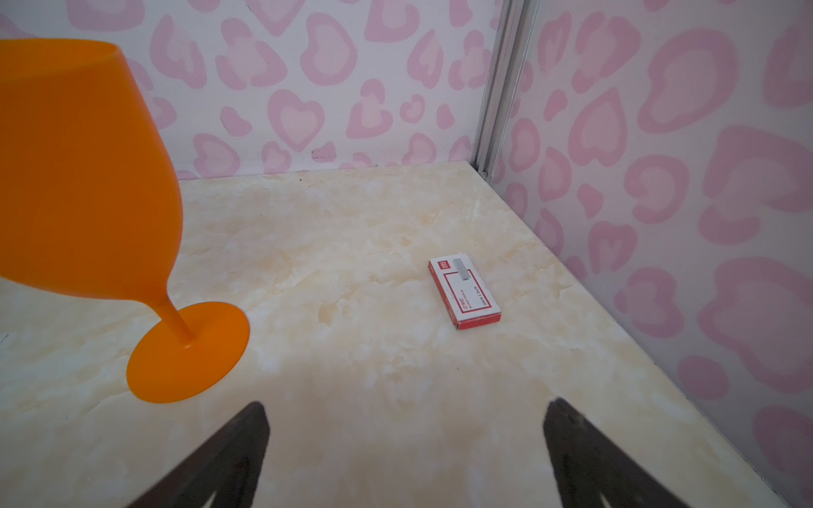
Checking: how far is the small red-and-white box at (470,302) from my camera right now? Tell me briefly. Roughly 23.8 centimeters from the viewpoint.
